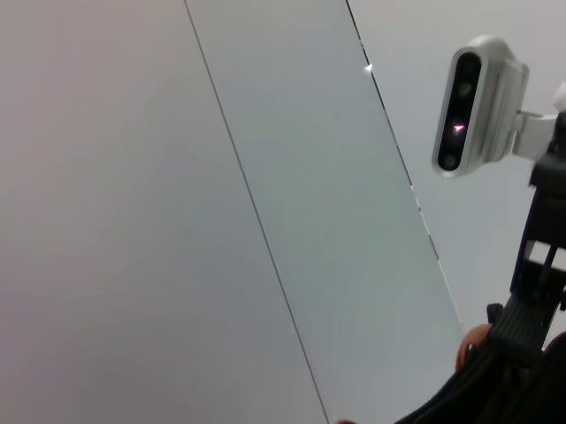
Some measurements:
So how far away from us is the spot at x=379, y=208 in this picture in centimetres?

About 83.2 centimetres

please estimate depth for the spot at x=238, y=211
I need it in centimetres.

About 59.3 centimetres

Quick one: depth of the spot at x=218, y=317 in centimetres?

About 53.9 centimetres

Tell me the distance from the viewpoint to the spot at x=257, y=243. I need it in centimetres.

About 60.6 centimetres

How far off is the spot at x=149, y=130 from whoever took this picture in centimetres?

About 52.8 centimetres

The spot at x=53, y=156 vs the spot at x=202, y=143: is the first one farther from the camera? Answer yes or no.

No

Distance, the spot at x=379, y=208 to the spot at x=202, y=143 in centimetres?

About 35.5 centimetres

